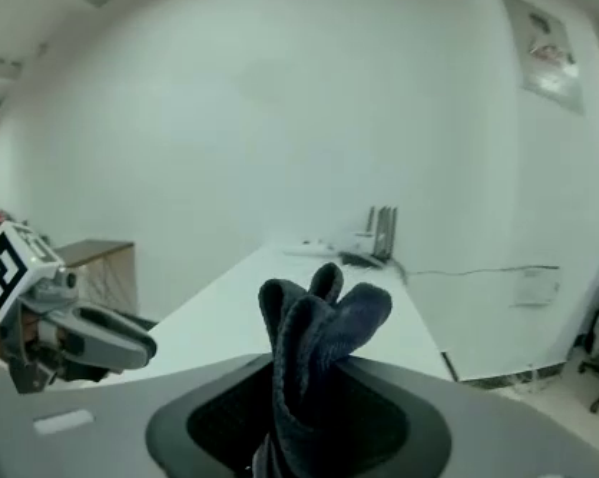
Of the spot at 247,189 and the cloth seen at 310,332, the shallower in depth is the cloth seen at 310,332.
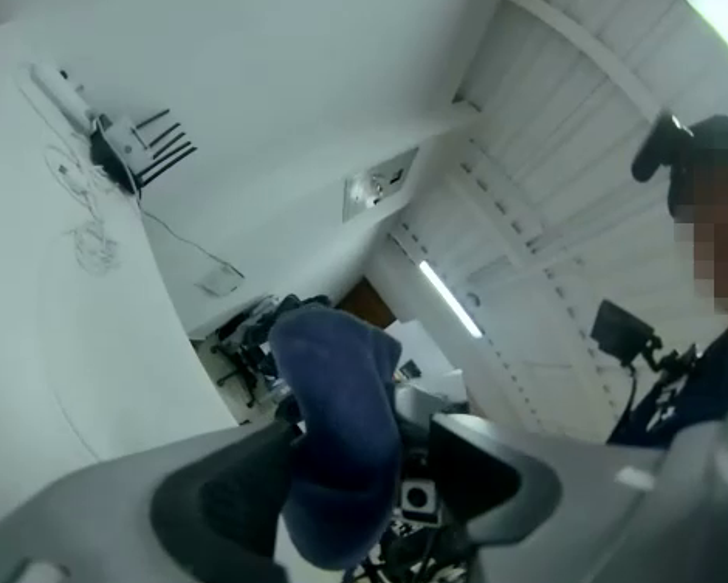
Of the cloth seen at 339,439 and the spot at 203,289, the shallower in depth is the cloth seen at 339,439.
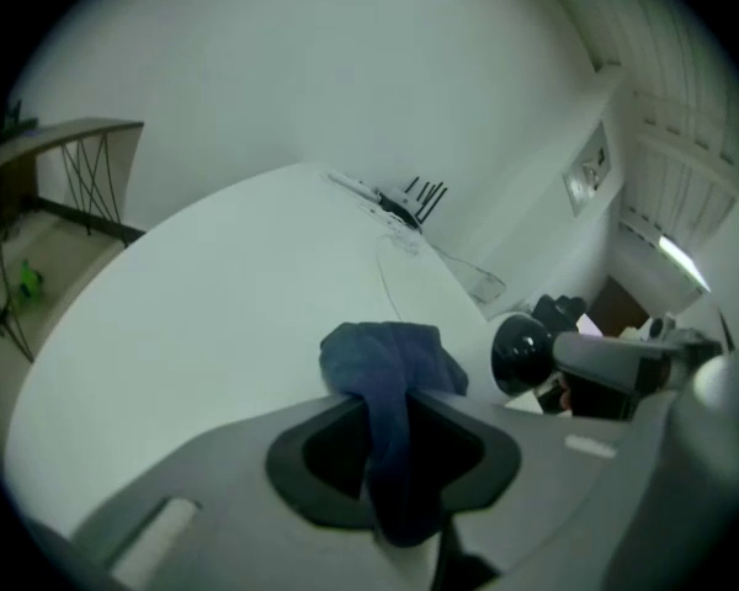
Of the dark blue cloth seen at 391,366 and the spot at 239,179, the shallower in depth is the dark blue cloth seen at 391,366.
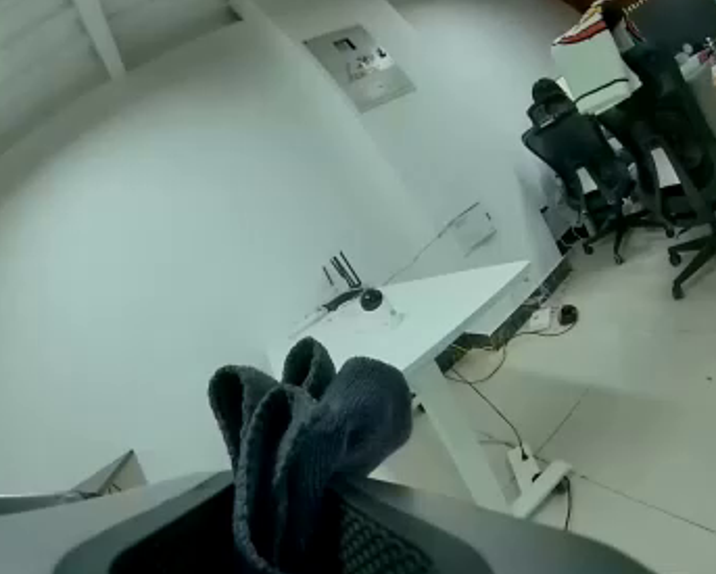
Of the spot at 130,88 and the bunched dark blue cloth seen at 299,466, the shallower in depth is the bunched dark blue cloth seen at 299,466.
